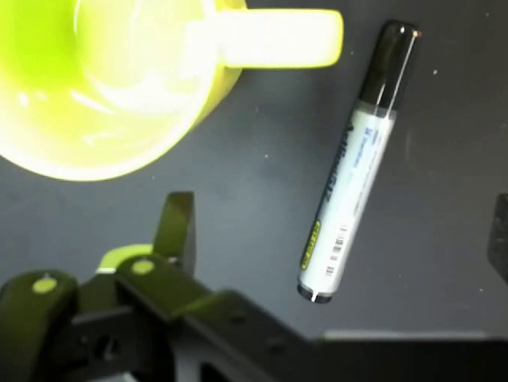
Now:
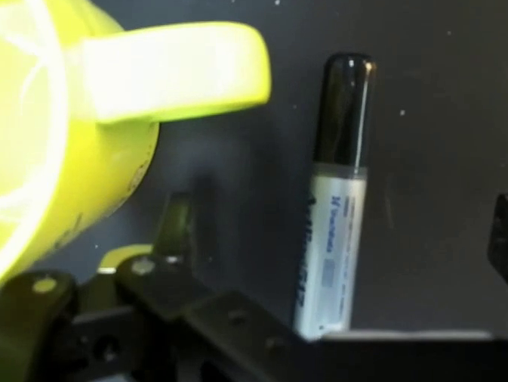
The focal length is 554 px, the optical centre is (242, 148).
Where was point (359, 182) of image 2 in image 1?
[389, 121]
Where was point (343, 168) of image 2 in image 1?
[379, 109]
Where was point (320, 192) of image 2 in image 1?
[358, 123]
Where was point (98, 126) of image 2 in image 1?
[224, 69]
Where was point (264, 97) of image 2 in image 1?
[334, 61]
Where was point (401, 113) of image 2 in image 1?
[434, 72]
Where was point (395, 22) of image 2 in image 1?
out of view
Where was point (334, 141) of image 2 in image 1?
[376, 88]
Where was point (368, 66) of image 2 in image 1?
[415, 33]
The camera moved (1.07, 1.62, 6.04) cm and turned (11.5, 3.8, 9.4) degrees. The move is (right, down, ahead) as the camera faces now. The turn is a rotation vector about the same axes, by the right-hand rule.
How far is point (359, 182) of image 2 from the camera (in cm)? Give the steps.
In image 1: (389, 121)
Lens distortion: small
With the camera's turn undone = (389, 121) rotated by (-11.5, -3.8, -9.4) degrees = (354, 211)
Disparity in y = 211 - 182 = 29 px
Pixels from centre = 211 - 148 = 63 px
Depth = (focal length * move down - pixels from centre * move ahead) / disparity = (554 * 1.62 - 63 * 6.04) / 29 = (897.48 - 380.52) / 29 = 516.96 / 29 = 17.8 cm
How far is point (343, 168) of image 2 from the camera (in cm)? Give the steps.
In image 1: (379, 109)
Lens distortion: small
With the camera's turn undone = (379, 109) rotated by (-11.5, -3.8, -9.4) degrees = (342, 201)
Disparity in y = 201 - 168 = 33 px
Pixels from centre = 201 - 148 = 53 px
Depth = (focal length * move down - pixels from centre * move ahead) / disparity = (554 * 1.62 - 53 * 6.04) / 33 = (897.48 - 320.12) / 33 = 577.36 / 33 = 17.5 cm
